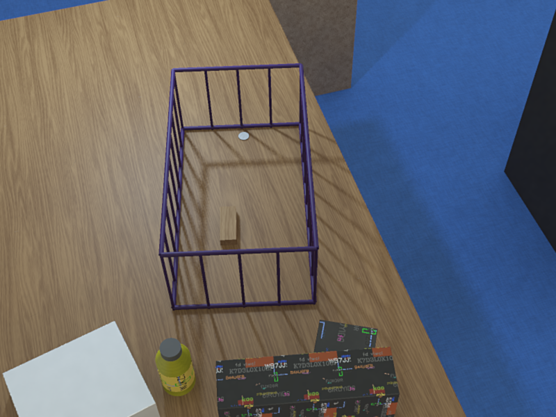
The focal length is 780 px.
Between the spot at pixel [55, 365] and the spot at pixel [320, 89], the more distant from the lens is the spot at pixel [320, 89].
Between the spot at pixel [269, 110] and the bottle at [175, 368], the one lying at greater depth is the spot at pixel [269, 110].
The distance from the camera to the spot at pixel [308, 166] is 1.2 m.
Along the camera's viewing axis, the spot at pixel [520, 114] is 2.7 m out.
